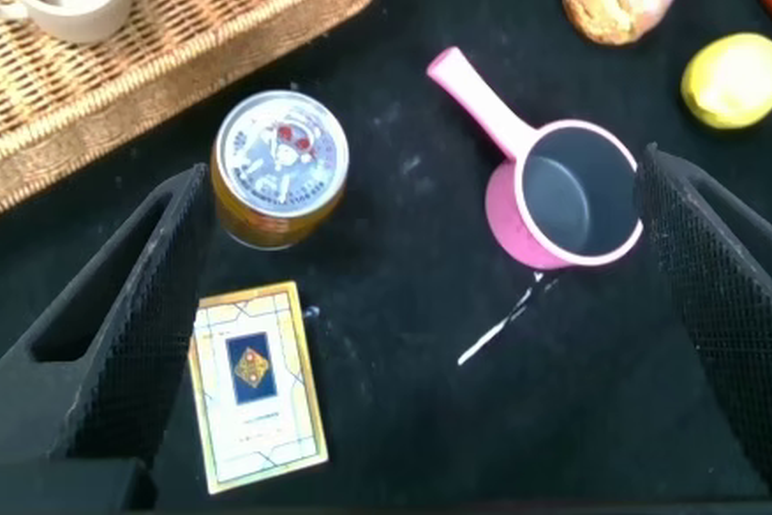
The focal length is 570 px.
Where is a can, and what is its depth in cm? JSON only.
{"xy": [281, 152], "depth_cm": 26.0}
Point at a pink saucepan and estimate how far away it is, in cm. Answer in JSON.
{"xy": [563, 221], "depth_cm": 38.2}
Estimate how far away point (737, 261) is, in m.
0.087
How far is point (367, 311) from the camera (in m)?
0.337
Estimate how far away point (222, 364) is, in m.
0.299
